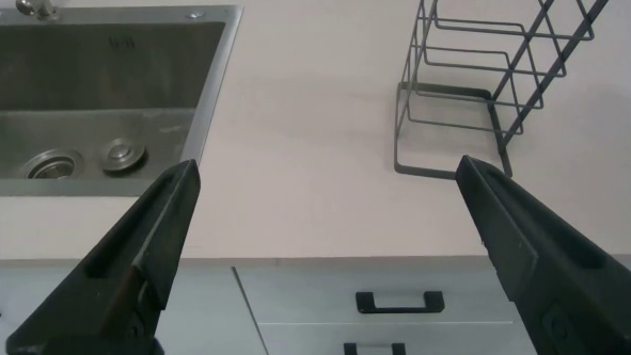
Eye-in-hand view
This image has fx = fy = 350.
distance from the rack seen at [476, 53] to pixel [261, 43] is roughly 34 centimeters
distance from pixel [314, 214] to pixel [572, 91] is roughly 43 centimeters
distance from pixel [347, 325] to pixel [406, 109] is roughly 32 centimeters
distance from pixel [15, 162] to pixel [474, 306] is roughly 81 centimeters
Of pixel [474, 306] and pixel [15, 162], the camera is closer to pixel [474, 306].
When the rack seen at [476, 53] and pixel [314, 214] are compared by distance to the camera, the closer is pixel [314, 214].
From the lens, pixel [347, 325] is about 51 centimeters away.
